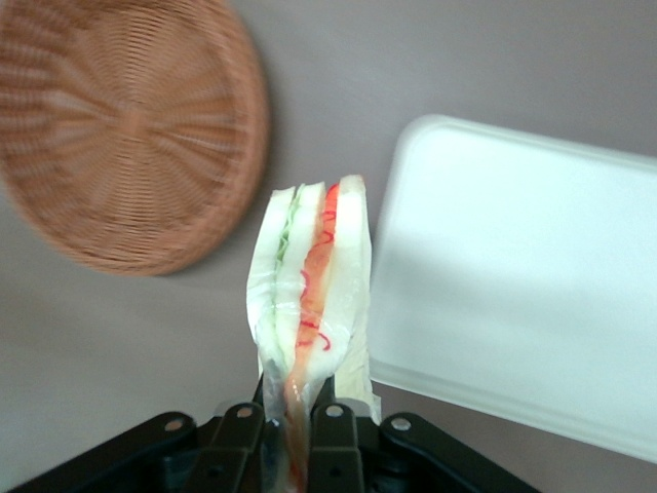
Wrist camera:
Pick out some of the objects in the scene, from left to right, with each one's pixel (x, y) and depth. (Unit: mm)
1. brown wicker basket: [133, 133], 405 mm
2. white plastic tray: [514, 278], 377 mm

